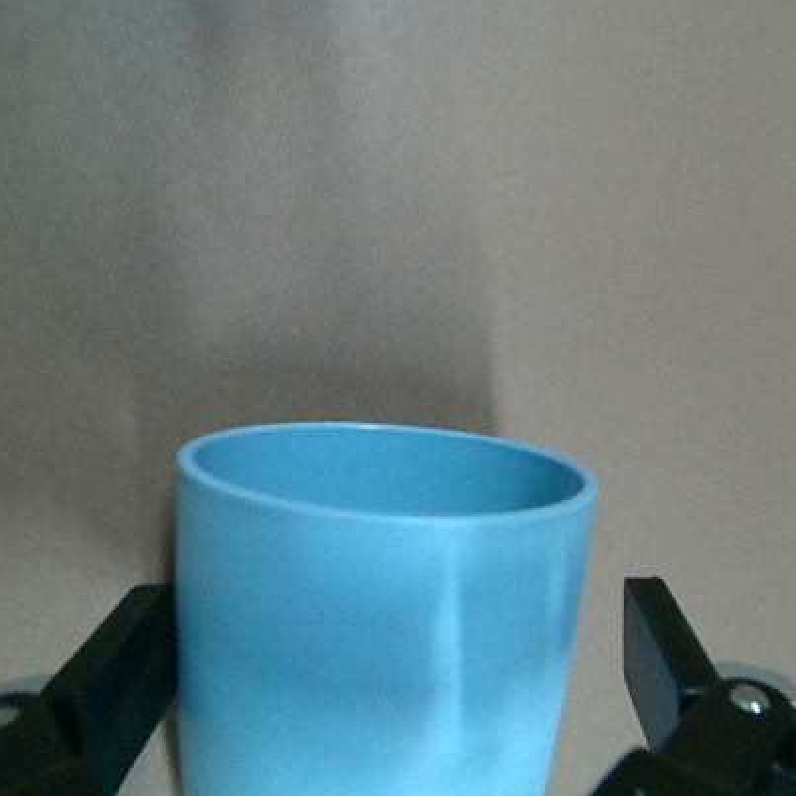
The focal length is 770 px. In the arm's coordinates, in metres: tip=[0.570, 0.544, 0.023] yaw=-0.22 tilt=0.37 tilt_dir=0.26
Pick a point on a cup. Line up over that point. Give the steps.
Cup: pixel (382, 573)
Going straight down, the gripper lands at: (405, 623)
Offset right in the picture ≈ -0.015 m
Offset up in the picture ≈ 0.022 m
Picture right, in the arm's axes = (cos(yaw), sin(yaw)) = (cos(-0.22), sin(-0.22)) = (0.976, -0.218)
Picture up, in the arm's axes = (-sin(yaw), cos(yaw)) = (0.218, 0.976)
Move = offset right × picture right + offset up × picture up = -0.015 × (0.976, -0.218) + 0.022 × (0.218, 0.976) = (-0.010, 0.025) m
Target = tip + move = (0.570, 0.544) + (-0.010, 0.025) = (0.560, 0.569) m
Length of the move = √((-0.010)² + 0.025²) = 0.027 m
Lined up before moving (within 0.02 m)? 0.027 ≥ 0.02, so no
